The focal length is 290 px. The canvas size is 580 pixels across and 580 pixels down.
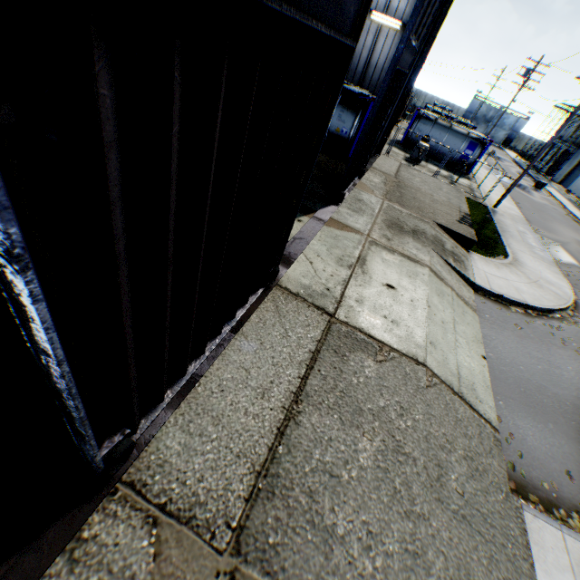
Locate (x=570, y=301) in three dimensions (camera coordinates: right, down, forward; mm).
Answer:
(12060, 487, 12469)

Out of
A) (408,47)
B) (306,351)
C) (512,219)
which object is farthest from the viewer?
(512,219)

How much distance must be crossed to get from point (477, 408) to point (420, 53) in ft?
55.5

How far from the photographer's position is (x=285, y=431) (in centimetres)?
433

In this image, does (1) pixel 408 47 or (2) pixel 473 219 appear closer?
(1) pixel 408 47

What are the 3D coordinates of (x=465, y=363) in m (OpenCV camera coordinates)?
(4.43, 1.87, 7.32)

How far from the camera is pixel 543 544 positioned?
4781mm

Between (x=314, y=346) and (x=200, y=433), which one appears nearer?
(x=200, y=433)

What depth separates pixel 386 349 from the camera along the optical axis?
20.5ft

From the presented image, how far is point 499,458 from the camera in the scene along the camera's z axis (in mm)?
5910

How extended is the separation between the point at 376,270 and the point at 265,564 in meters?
6.97

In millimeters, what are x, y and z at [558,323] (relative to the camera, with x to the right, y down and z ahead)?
(10250, 1296, 11062)

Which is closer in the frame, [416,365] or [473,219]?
[416,365]

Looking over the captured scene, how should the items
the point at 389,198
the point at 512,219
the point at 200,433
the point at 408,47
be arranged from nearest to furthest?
the point at 200,433 → the point at 408,47 → the point at 389,198 → the point at 512,219

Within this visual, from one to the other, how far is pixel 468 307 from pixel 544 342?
115 inches

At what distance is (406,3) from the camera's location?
46.3 feet

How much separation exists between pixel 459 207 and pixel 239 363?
16073 millimetres

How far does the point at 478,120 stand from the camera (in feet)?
200

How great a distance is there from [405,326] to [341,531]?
452 cm

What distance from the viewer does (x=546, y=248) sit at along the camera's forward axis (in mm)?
17750

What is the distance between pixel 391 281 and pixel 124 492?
24.1 ft

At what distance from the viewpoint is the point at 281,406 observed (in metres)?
4.60

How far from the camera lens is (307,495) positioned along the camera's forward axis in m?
3.83
